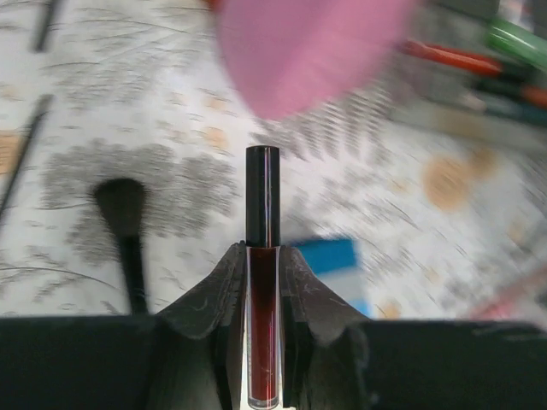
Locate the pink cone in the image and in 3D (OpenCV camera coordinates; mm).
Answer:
(310, 43), at (20, -85, 193)

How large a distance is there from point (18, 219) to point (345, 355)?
0.874ft

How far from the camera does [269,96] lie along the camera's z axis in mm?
246

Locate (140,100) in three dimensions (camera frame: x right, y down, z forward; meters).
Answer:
(-0.095, -0.075, 0.263)

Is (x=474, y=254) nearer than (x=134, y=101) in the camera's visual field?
No

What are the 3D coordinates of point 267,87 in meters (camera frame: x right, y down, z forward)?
(-0.004, -0.076, 0.240)

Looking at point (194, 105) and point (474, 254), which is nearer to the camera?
point (194, 105)

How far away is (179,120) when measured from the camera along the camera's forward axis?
0.876 feet

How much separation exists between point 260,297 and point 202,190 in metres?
0.154

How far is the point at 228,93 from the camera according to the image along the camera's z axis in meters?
0.277

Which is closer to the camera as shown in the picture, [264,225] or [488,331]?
[488,331]

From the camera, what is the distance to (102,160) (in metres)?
0.253

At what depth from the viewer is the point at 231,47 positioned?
252 millimetres

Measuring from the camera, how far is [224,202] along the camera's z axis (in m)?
0.268

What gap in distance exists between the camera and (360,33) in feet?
0.676

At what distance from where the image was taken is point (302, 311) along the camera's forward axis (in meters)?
0.081

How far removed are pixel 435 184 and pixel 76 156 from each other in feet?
0.907

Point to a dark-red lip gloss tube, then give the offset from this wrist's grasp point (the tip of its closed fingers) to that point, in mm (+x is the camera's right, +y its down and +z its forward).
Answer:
(262, 192), offset (-2, -25, -11)

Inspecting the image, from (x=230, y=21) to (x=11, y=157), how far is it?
17.0 cm
